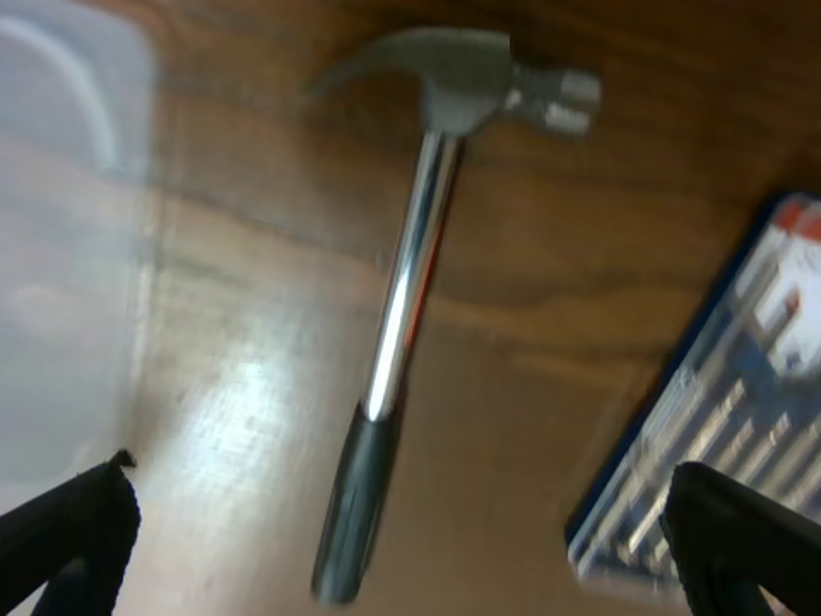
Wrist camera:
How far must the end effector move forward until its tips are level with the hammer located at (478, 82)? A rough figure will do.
The hammer located at (478, 82) lies ahead of the gripper tips, along the gripper axis, by 0.06 meters.
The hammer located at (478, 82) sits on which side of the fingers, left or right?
For alignment with the hammer located at (478, 82), the direction of travel is right.
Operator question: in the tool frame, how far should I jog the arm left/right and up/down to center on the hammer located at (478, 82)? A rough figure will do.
The alignment correction needed for the hammer located at (478, 82) in the gripper's frame is 0.02 meters to the right and 0.07 meters up.
